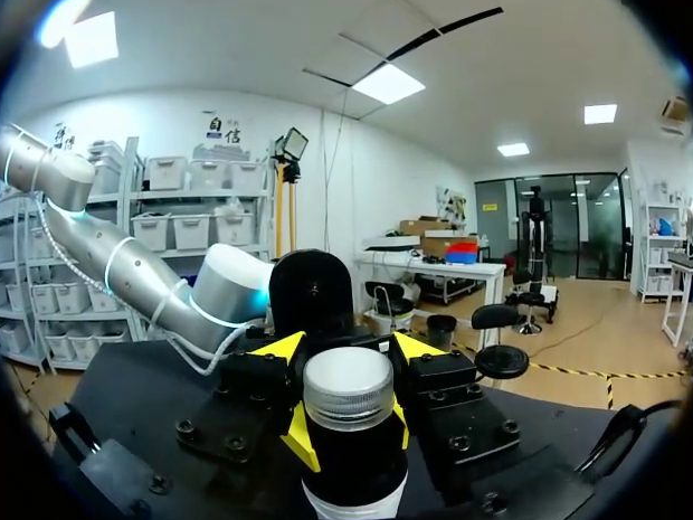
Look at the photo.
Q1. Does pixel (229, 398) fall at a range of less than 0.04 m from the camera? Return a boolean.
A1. false

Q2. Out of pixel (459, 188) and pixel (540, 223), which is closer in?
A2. pixel (540, 223)

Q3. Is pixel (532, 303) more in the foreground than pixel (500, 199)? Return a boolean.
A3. true

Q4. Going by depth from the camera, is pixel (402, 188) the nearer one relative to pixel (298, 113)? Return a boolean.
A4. false

